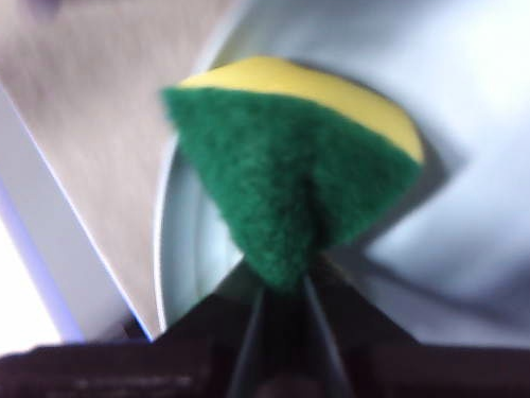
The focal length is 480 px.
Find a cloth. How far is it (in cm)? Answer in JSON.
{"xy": [297, 160], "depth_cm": 12.1}
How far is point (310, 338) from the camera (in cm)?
9.8
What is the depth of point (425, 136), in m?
0.150
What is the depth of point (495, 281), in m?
0.154
